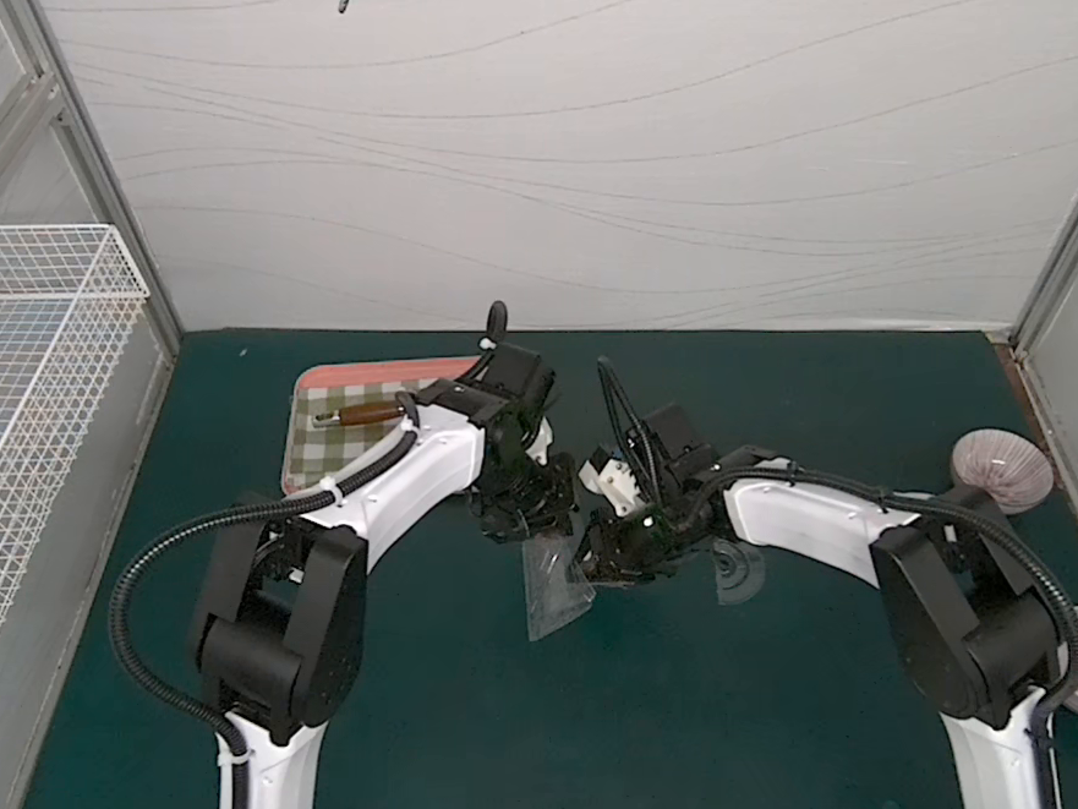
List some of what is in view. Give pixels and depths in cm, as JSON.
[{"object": "clear plastic protractor", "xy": [739, 570], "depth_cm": 101.2}]
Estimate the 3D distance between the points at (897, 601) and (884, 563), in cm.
2.8
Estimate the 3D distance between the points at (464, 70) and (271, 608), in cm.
64.7
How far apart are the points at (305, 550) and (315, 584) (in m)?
0.046
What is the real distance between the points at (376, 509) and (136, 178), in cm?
71.0
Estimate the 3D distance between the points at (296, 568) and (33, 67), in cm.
68.7
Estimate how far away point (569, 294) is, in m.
1.215
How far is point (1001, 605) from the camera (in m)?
0.576
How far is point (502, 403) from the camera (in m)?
0.730
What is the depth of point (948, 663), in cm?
55.4
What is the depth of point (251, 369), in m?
1.205
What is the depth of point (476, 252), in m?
1.179
